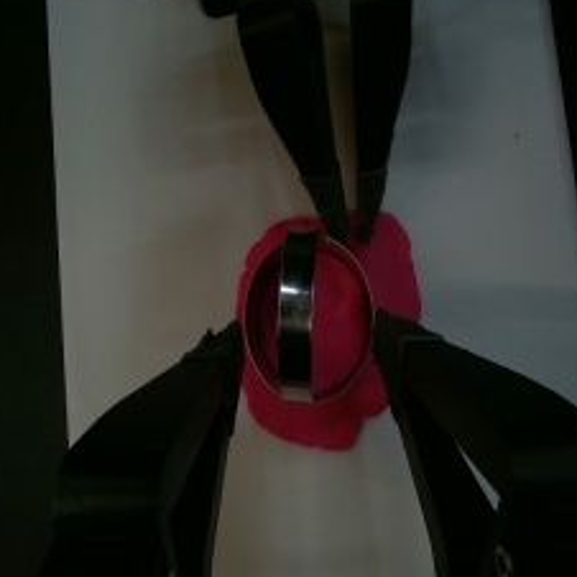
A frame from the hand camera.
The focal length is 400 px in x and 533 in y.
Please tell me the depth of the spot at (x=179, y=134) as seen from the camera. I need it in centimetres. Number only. 22.8
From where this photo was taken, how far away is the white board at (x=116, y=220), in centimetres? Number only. 23.0
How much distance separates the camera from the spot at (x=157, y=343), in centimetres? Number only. 22.1
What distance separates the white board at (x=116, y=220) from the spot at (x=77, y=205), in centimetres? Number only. 2.7
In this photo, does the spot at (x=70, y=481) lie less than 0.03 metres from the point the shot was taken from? no
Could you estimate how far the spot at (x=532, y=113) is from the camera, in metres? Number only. 0.198
